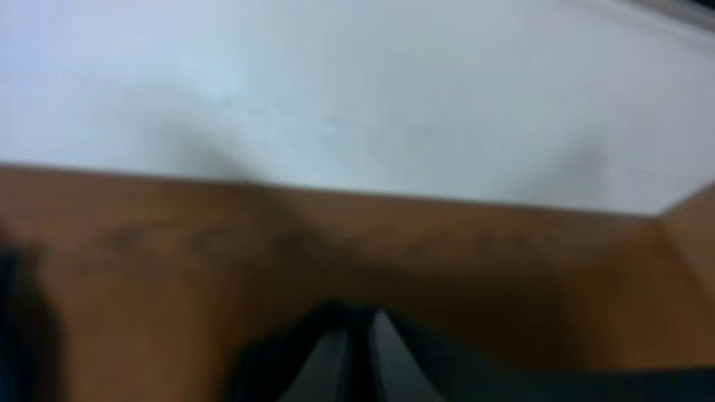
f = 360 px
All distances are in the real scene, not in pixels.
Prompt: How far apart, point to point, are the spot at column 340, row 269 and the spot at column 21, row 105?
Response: 41.1 centimetres.

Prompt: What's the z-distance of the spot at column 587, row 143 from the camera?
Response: 59.3 centimetres.

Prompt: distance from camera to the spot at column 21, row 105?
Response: 38.9 centimetres.

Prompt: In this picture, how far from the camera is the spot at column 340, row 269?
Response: 51.0 centimetres.

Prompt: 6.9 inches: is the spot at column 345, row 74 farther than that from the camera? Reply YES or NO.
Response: YES.

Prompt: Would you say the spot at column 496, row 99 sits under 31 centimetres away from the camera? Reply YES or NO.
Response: NO.

